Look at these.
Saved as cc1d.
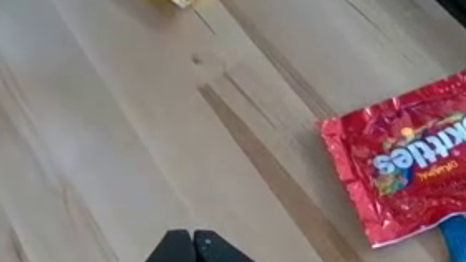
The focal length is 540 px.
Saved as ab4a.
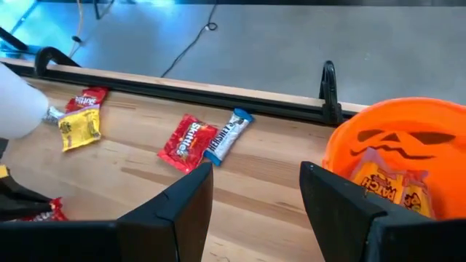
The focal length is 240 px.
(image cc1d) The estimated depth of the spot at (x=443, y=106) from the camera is 30.0cm.
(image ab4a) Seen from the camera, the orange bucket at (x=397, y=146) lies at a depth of 27.2cm.
